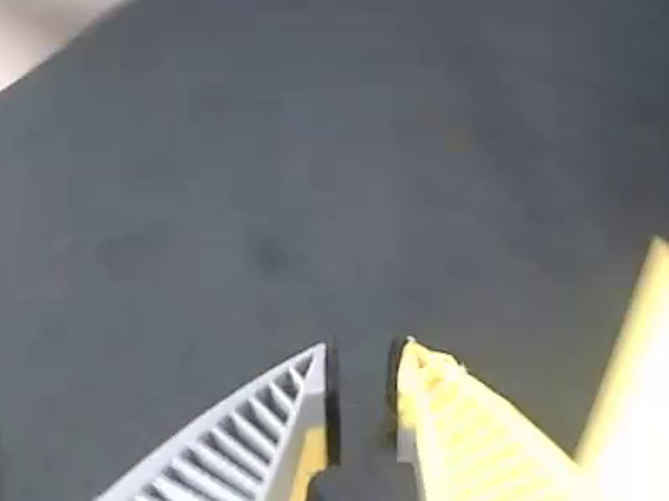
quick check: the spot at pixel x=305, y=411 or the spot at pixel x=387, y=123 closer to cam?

The spot at pixel x=305, y=411

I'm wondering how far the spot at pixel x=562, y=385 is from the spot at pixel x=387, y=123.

0.092 metres

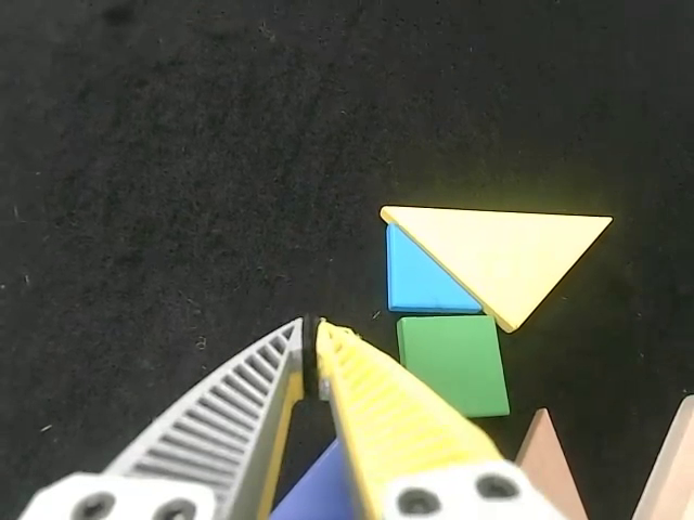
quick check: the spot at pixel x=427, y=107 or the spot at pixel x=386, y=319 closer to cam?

The spot at pixel x=386, y=319

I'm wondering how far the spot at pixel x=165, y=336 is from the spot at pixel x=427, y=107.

0.150 metres

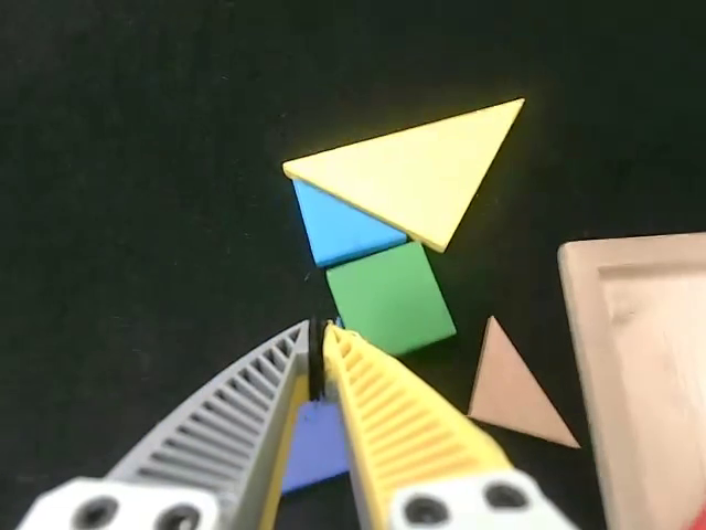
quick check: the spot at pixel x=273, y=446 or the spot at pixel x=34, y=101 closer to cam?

The spot at pixel x=273, y=446

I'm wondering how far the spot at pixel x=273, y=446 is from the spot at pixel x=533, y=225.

0.133 metres

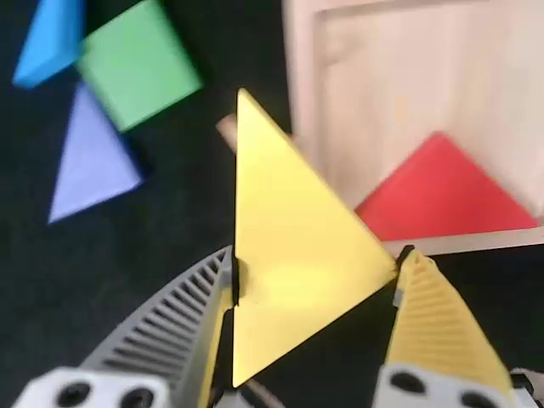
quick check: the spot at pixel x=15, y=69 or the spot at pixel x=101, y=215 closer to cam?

The spot at pixel x=15, y=69

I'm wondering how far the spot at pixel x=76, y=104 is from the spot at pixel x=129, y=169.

0.034 metres

